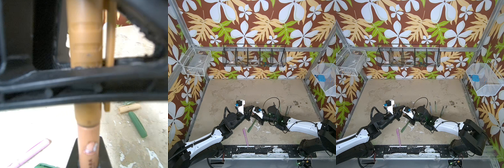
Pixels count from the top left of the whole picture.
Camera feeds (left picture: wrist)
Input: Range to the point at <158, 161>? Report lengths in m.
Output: 0.214 m
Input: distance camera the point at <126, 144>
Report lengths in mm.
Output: 232 mm
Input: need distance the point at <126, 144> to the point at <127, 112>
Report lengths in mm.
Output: 72 mm
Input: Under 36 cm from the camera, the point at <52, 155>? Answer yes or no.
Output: Yes
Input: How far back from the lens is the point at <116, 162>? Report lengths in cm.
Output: 21.2 cm
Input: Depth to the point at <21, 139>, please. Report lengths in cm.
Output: 23.7 cm
